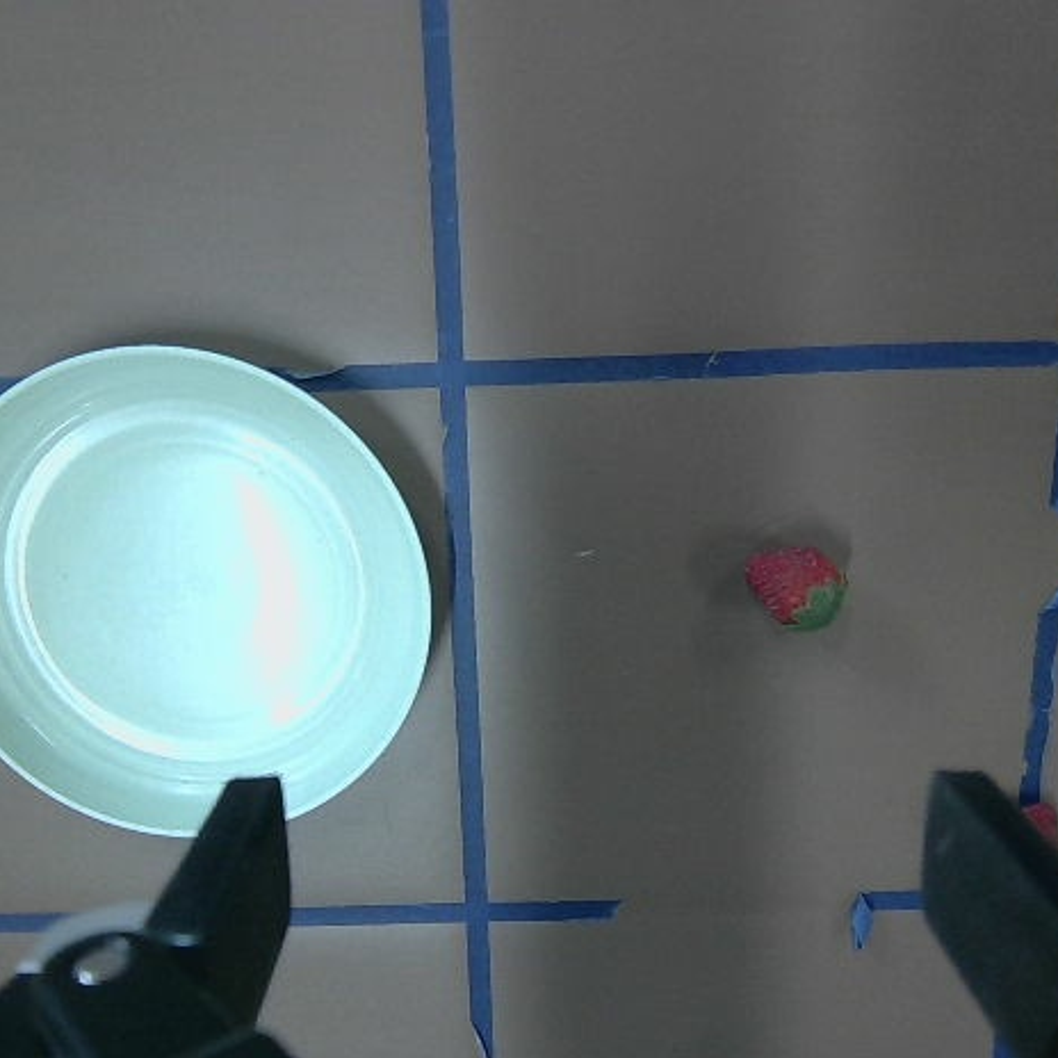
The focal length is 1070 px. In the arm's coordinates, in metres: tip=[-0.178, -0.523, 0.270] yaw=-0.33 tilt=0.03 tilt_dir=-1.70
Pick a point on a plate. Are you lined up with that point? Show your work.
Plate: at (176, 598)
Spot straight below the gripper: (567, 484)
Gap right in the picture ≈ -0.156 m
Gap up in the picture ≈ -0.043 m
Picture right, in the arm's axes = (cos(yaw), sin(yaw)) = (cos(-0.33), sin(-0.33)) = (0.946, -0.324)
Picture up, in the arm's axes = (-sin(yaw), cos(yaw)) = (0.324, 0.946)
Move = gap right × picture right + gap up × picture up = -0.156 × (0.946, -0.324) + (-0.043) × (0.324, 0.946) = (-0.162, 0.010) m
Goal = tip + move = (-0.178, -0.523) + (-0.162, 0.010) = (-0.340, -0.513) m
Distance to move = √((-0.162)² + 0.010²) = 0.162 m
Lined up (within 0.02 m)? 0.162 ≥ 0.02, so no
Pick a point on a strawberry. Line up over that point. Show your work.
Strawberry: at (799, 587)
Spot straight below the gripper: (567, 484)
Gap right in the picture ≈ 0.086 m
Gap up in the picture ≈ -0.035 m
Picture right, in the arm's axes = (cos(yaw), sin(yaw)) = (cos(-0.33), sin(-0.33)) = (0.946, -0.324)
Picture up, in the arm's axes = (-sin(yaw), cos(yaw)) = (0.324, 0.946)
Move = gap right × picture right + gap up × picture up = 0.086 × (0.946, -0.324) + (-0.035) × (0.324, 0.946) = (0.070, -0.061) m
Goal = tip + move = (-0.178, -0.523) + (0.070, -0.061) = (-0.108, -0.584) m
Distance to move = √(0.070² + (-0.061)²) = 0.093 m
Lined up already (within 0.02 m)? 0.093 ≥ 0.02, so no
